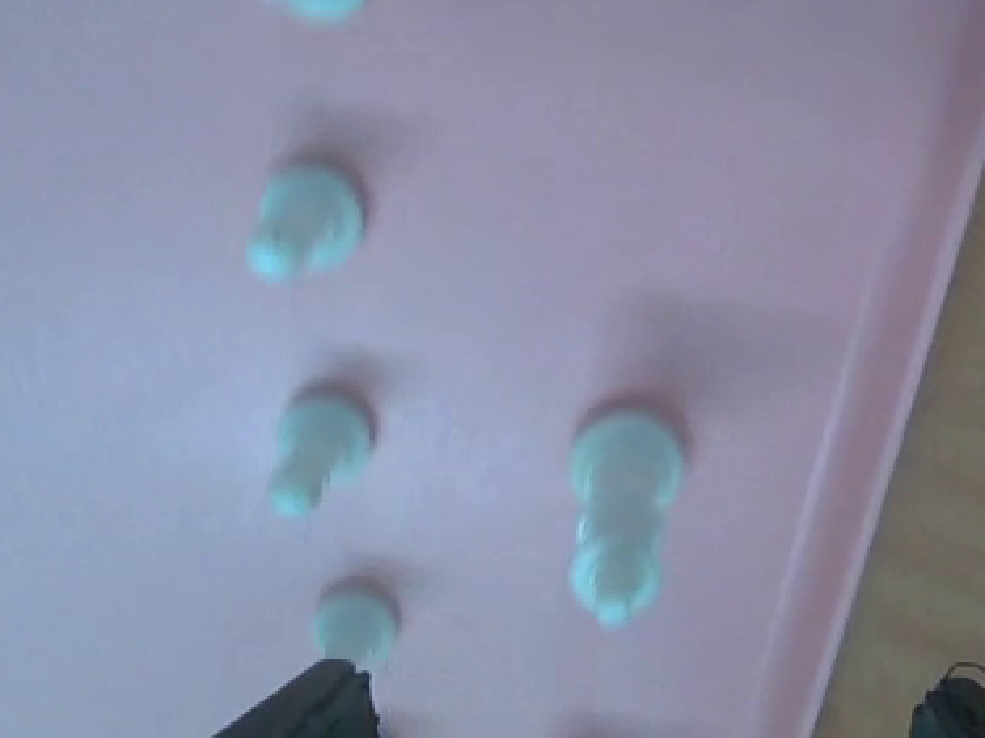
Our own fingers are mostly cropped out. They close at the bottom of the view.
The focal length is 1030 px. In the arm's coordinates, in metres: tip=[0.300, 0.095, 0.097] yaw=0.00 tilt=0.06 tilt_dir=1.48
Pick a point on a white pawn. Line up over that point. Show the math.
White pawn: pixel (630, 456)
Where the gripper would land: (653, 373)
Error right in the image ≈ -0.004 m
Error up in the image ≈ -0.015 m
Image right, in the arm's axes = (cos(yaw), sin(yaw)) = (cos(0.00), sin(0.00)) = (1.000, 0.000)
Image up, in the arm's axes = (-sin(yaw), cos(yaw)) = (0.000, 1.000)
Move = error right × image right + error up × image up = -0.004 × (1.000, 0.000) + (-0.015) × (0.000, 1.000) = (-0.004, -0.015) m
Target = tip + move = (0.300, 0.095) + (-0.004, -0.015) = (0.296, 0.080) m
Distance to move = √((-0.004)² + (-0.015)²) = 0.016 m
Already lined up (within 0.02 m)? 0.016 < 0.02, so yes
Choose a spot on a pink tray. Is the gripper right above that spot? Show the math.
Pink tray: pixel (658, 92)
Where the gripper would land: (653, 373)
Error right in the image ≈ 0.001 m
Error up in the image ≈ 0.046 m
Image right, in the arm's axes = (cos(yaw), sin(yaw)) = (cos(0.00), sin(0.00)) = (1.000, 0.000)
Image up, in the arm's axes = (-sin(yaw), cos(yaw)) = (0.000, 1.000)
Move = error right × image right + error up × image up = 0.001 × (1.000, 0.000) + 0.046 × (0.000, 1.000) = (0.001, 0.046) m
Target = tip + move = (0.300, 0.095) + (0.001, 0.046) = (0.301, 0.141) m
Distance to move = √(0.001² + 0.046²) = 0.046 m
Lined up (within 0.02 m)? 0.046 ≥ 0.02, so no
